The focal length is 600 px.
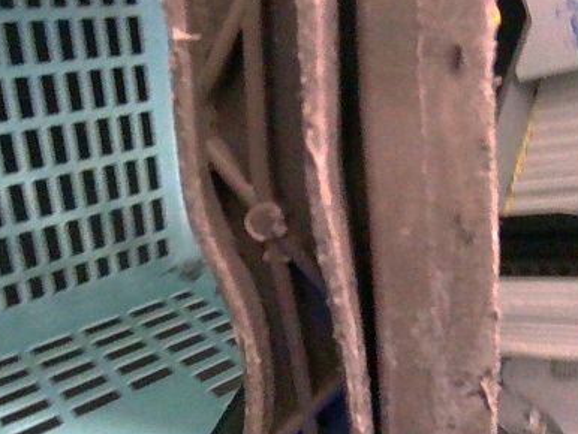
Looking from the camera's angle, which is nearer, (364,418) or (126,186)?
(364,418)

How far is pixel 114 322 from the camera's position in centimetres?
33.5

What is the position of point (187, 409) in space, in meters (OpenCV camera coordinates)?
(-0.046, 0.088, 0.271)

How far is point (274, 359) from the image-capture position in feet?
0.245

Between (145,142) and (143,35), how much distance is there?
62 millimetres

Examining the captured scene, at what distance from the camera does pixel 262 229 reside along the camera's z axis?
0.075 m

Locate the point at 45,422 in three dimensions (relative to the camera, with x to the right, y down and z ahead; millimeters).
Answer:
(-110, 93, 264)

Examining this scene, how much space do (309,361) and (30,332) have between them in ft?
0.965

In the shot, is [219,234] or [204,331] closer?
[219,234]

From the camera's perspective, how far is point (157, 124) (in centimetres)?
36.3

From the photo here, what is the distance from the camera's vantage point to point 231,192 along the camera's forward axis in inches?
3.07

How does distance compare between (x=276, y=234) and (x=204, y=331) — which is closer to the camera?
(x=276, y=234)

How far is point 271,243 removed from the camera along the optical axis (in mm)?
76

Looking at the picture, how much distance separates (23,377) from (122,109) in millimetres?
156

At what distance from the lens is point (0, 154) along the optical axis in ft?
1.009

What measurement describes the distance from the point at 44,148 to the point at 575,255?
71.4 cm

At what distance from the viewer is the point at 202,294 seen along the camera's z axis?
0.357m

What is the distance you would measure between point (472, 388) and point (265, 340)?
0.025 m

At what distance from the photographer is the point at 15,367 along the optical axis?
303 mm

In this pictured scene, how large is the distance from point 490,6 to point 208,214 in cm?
4.1

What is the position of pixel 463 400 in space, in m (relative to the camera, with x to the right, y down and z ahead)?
(0.020, 0.021, 0.066)
